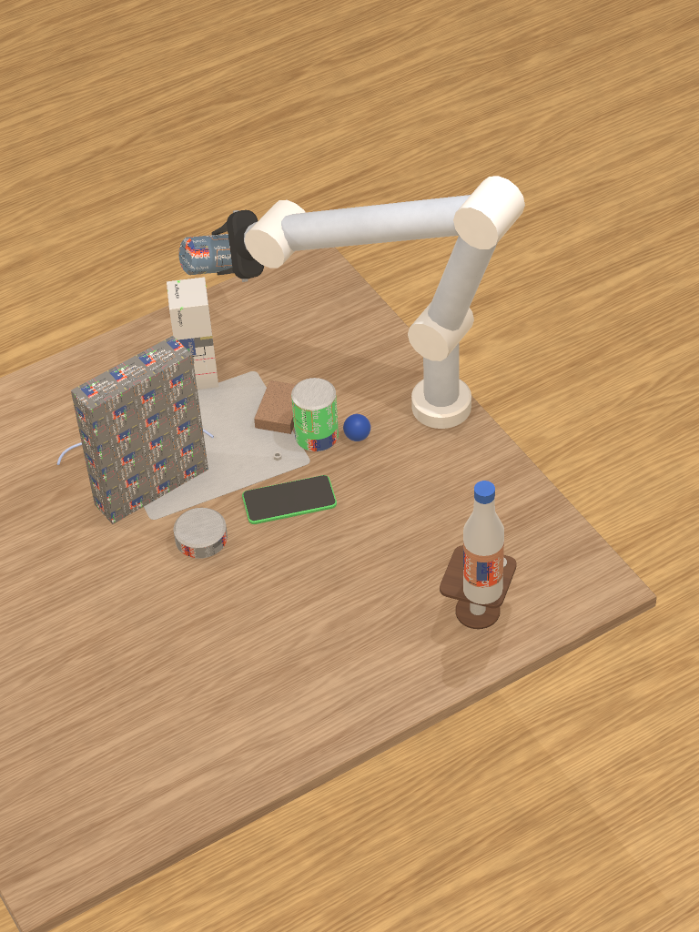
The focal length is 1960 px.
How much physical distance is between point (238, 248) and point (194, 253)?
0.121 metres

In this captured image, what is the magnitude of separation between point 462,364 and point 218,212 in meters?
0.804

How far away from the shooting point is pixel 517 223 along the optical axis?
4.796 metres

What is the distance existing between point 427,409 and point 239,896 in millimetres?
979

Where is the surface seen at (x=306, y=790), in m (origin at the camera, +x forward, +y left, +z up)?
(2.893, 0.064, -0.478)

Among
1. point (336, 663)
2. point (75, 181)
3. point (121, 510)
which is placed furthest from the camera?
point (75, 181)

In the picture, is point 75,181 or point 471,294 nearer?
point 471,294

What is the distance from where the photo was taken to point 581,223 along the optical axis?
4.787 metres

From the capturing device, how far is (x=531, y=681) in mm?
3884

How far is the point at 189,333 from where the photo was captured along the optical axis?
10.904ft

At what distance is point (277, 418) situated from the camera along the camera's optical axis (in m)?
3.337

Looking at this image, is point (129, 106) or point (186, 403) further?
point (129, 106)

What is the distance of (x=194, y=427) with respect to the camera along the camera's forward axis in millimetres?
3207

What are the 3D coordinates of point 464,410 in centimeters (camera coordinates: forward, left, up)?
(332.8, -19.5, 9.3)

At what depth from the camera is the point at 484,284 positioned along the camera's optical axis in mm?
4655

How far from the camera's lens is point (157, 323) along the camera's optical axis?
11.621 ft

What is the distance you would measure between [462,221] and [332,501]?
1.771 feet
